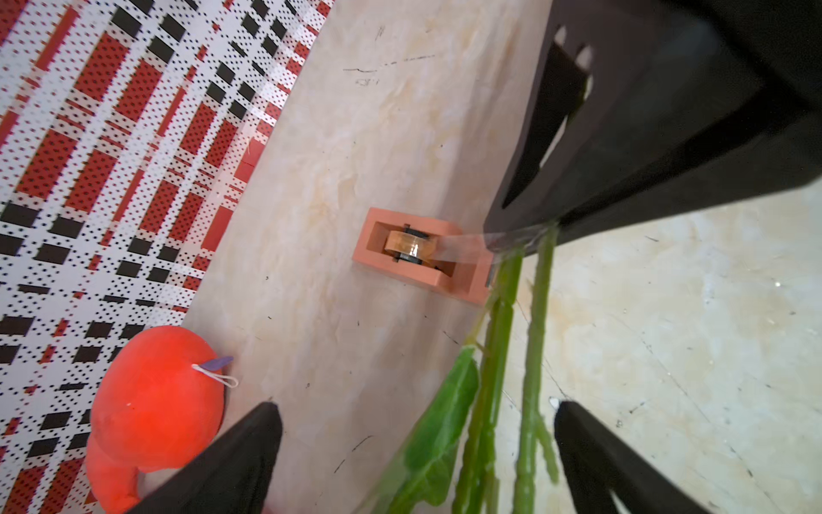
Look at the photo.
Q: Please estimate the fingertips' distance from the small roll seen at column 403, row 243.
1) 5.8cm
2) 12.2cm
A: 2
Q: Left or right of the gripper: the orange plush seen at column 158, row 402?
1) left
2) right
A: 1
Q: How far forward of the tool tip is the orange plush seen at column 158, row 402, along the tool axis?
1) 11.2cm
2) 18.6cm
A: 1
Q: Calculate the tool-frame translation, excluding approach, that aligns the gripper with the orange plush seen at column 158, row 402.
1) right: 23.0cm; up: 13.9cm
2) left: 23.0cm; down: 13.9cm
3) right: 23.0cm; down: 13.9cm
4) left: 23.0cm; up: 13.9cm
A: 2
